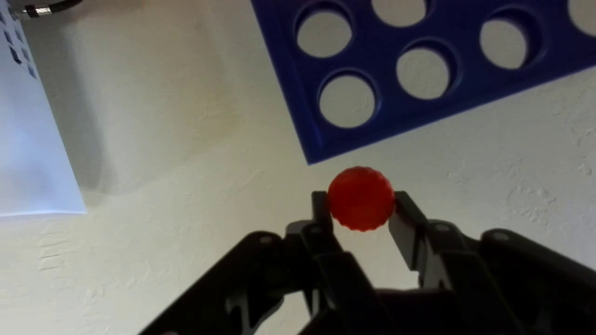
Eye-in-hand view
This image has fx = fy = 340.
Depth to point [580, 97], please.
323 millimeters
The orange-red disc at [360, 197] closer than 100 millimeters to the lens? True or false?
False
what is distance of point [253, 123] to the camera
345 millimeters
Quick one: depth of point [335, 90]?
341 millimeters
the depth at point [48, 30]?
357 millimeters
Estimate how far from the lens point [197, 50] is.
349 millimeters
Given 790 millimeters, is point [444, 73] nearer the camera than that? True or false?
True
